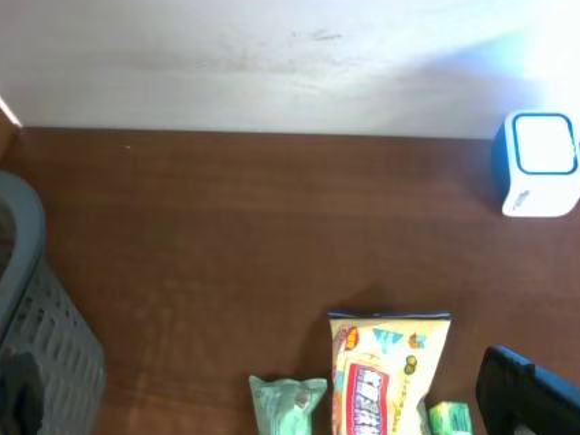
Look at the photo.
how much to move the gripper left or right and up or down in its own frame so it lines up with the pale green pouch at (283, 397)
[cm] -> 2.1 cm right and 29.9 cm down
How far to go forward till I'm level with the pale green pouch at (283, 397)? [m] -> 0.261 m
